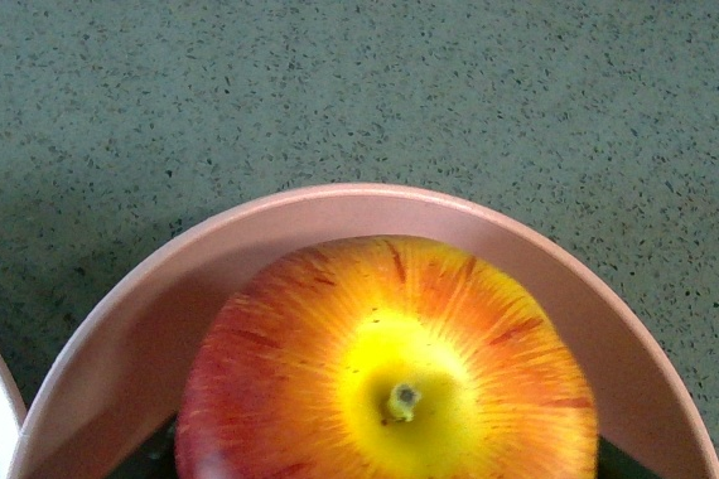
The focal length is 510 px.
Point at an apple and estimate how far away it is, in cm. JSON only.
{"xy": [386, 441], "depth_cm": 7.0}
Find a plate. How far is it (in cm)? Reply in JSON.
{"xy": [115, 381], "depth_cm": 10.2}
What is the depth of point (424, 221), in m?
0.117
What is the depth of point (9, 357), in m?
0.142
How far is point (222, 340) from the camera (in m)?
0.076
